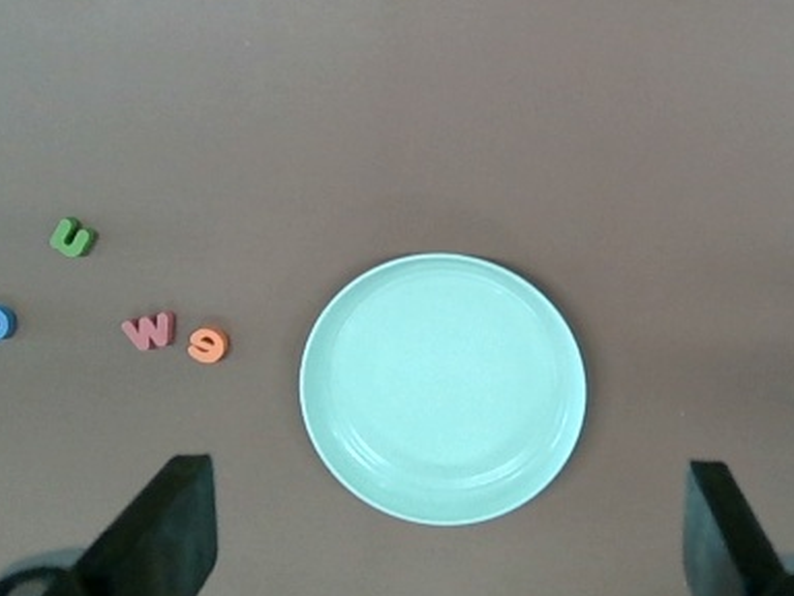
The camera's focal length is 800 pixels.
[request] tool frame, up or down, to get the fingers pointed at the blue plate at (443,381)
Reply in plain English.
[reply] In the gripper's own frame, the vertical direction toward the blue plate at (443,381) is down.
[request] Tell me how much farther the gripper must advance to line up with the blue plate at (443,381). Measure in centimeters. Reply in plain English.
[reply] The gripper's remaining advance to be level with the blue plate at (443,381) is 39.4 cm.
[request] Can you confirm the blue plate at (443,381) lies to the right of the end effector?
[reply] no
